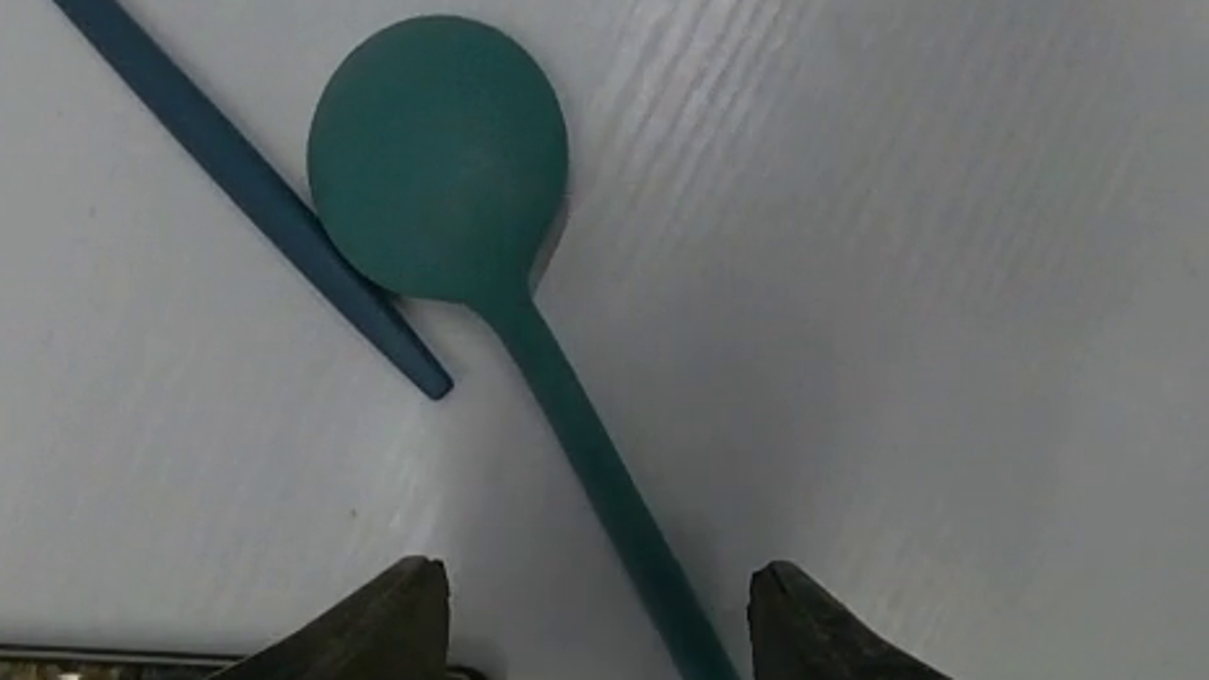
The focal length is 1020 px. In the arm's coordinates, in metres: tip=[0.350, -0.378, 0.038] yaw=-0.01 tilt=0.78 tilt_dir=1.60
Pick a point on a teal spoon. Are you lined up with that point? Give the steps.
Teal spoon: pixel (439, 146)
Where the gripper would land if it went straight down: (605, 542)
Error right in the image ≈ -0.024 m
Error up in the image ≈ 0.064 m
Image right, in the arm's axes = (cos(yaw), sin(yaw)) = (cos(-0.01), sin(-0.01)) = (1.000, -0.010)
Image up, in the arm's axes = (-sin(yaw), cos(yaw)) = (0.010, 1.000)
Move = error right × image right + error up × image up = -0.024 × (1.000, -0.010) + 0.064 × (0.010, 1.000) = (-0.023, 0.064) m
New position = tip + move = (0.350, -0.378) + (-0.023, 0.064) = (0.327, -0.314) m
Distance to move = √((-0.023)² + 0.064²) = 0.068 m
Lined up (within 0.02 m)? 0.068 ≥ 0.02, so no
